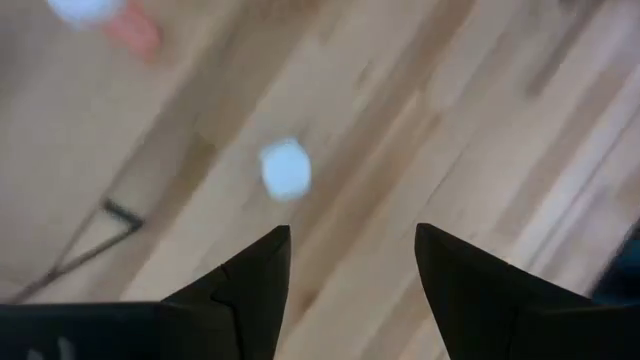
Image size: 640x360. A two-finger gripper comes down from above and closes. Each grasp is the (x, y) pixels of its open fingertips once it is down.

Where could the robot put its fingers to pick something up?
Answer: [[258, 193], [309, 145]]

